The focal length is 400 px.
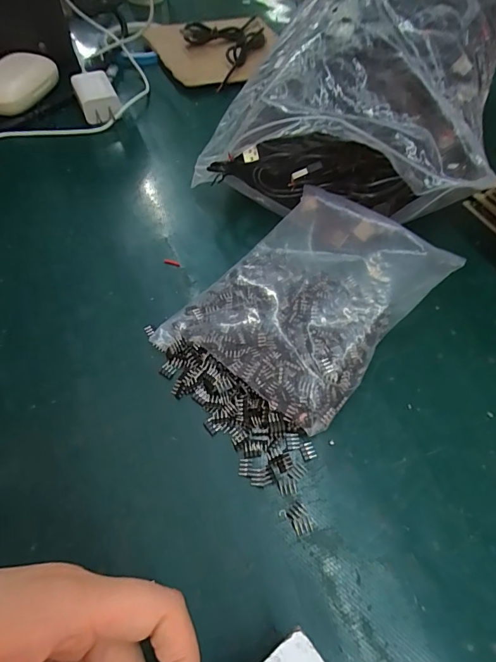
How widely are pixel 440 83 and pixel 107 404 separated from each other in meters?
0.324

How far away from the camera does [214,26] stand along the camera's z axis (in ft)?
1.634

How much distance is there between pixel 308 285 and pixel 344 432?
10.2cm

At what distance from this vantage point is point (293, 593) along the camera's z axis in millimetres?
198

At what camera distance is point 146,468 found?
22.8cm

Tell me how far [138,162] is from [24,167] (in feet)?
0.325

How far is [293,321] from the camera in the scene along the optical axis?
0.863 feet

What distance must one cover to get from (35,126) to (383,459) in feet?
1.376

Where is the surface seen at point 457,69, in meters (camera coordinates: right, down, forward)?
(0.159, -0.198, 0.306)

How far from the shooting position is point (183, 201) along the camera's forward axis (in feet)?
1.155

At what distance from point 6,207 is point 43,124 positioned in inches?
4.25

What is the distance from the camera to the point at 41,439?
0.233m

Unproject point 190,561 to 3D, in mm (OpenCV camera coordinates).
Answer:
(-29, 117, 205)

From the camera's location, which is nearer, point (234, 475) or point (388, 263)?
point (234, 475)

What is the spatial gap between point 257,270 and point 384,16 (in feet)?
0.710

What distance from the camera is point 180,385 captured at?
25.5cm

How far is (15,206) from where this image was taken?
340 mm

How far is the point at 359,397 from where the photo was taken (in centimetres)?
25.5

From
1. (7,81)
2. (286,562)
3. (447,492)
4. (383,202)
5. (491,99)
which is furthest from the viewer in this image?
(491,99)

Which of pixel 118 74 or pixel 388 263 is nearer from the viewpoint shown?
pixel 388 263

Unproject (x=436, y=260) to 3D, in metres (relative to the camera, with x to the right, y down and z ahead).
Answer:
(0.128, -0.048, 0.274)

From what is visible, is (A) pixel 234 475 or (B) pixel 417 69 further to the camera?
(B) pixel 417 69

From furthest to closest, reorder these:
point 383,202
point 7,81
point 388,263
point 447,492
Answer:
point 7,81 > point 383,202 > point 388,263 > point 447,492
